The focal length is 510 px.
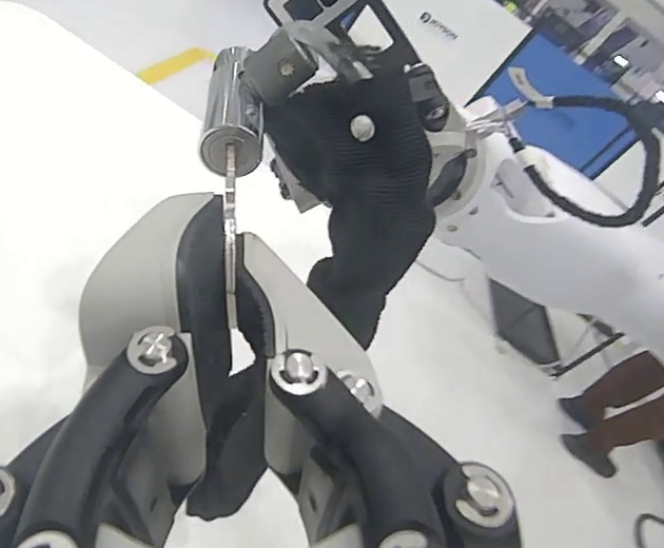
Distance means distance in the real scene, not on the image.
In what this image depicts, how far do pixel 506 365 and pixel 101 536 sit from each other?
103.74 inches

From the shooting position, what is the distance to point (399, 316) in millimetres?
2338

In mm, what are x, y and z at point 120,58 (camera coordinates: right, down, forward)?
(-967, -1006, 2145)

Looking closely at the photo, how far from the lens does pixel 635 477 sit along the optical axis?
2.539 meters

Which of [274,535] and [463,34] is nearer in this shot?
[274,535]

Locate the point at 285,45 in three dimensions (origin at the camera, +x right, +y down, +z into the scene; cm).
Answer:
(-1.7, -8.6, 18.6)

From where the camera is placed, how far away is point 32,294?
1.074 ft

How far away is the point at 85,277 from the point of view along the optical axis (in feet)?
1.201

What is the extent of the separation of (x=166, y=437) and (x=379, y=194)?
0.152 meters

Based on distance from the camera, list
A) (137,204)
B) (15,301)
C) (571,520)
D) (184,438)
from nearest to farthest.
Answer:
(184,438) < (15,301) < (137,204) < (571,520)

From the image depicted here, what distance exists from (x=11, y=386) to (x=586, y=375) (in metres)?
3.051

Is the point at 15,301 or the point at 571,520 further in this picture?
the point at 571,520

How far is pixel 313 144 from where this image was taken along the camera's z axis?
214 mm

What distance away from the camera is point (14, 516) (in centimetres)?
6.6

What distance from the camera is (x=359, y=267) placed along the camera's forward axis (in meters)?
0.229

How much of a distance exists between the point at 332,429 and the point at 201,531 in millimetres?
271

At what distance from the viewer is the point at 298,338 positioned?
0.101 m
